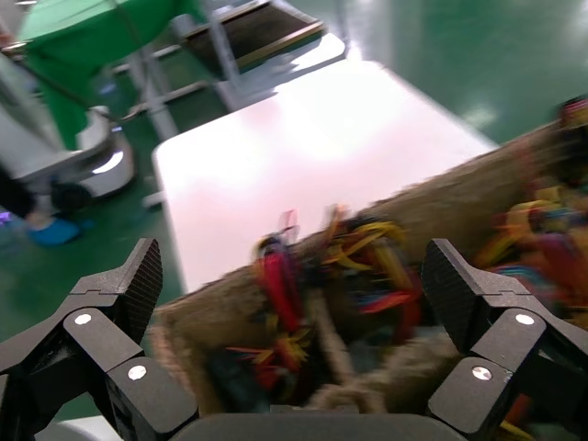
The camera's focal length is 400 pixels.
- Need depth of the spot at (x=401, y=183) from the camera. Answer in centimetres. A rough figure will do. Spell it out.
- seventy centimetres
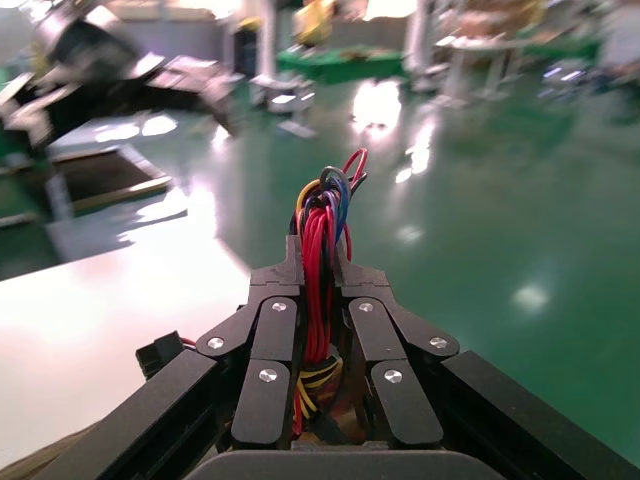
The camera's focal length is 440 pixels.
- Need depth of the spot at (x=121, y=257) from the camera. Answer in centimetres. A rough figure will do. Spell it out.
- one hundred centimetres
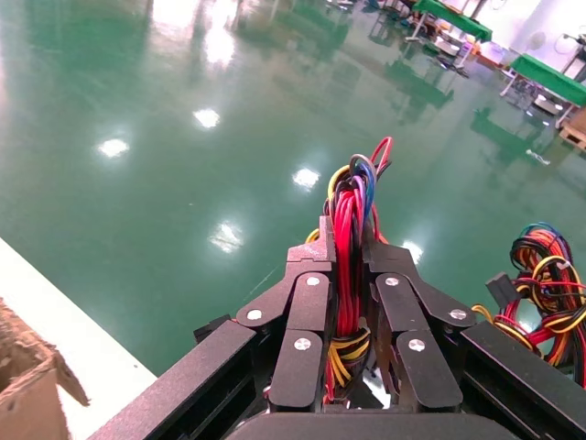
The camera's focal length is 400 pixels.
- Need depth of the spot at (x=260, y=320) from the camera. Answer in centimetres. A rough figure will do. Spell it out.
- ten centimetres
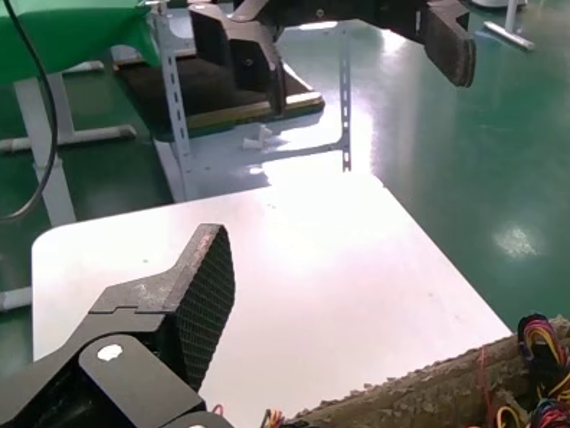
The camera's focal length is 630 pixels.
- Need depth of the spot at (x=543, y=185) from the camera. Answer in centimetres. A rough figure will do. Spell it out.
- two hundred twenty centimetres
